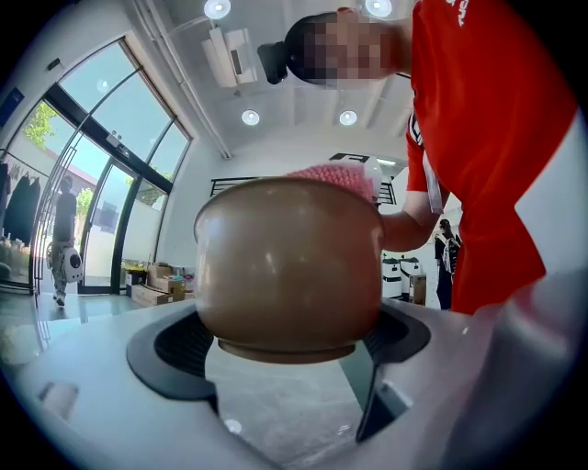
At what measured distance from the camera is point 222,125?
4.276 metres

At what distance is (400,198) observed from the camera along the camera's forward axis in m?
3.818

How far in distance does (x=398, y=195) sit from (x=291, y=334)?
17.774 feet

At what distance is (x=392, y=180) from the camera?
13.479 ft

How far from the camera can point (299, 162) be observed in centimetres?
452.0

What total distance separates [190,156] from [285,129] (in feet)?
12.016

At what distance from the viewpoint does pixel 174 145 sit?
9.208 ft

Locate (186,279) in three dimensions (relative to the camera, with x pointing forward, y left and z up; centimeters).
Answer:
(257.2, 228.1, -106.3)

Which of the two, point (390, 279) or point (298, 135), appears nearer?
point (390, 279)

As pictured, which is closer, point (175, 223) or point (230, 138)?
point (175, 223)

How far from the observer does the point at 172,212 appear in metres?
2.850

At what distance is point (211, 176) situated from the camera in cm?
435.5

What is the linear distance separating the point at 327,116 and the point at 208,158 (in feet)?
15.409

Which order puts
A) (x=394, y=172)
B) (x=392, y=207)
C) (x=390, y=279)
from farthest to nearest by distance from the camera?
(x=394, y=172) → (x=392, y=207) → (x=390, y=279)

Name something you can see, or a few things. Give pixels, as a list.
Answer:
- brown bowl (288,267)

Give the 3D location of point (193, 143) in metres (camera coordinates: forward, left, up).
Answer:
(3.318, 2.961, 2.708)

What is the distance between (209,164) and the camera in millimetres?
4109

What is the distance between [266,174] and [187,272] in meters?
3.732
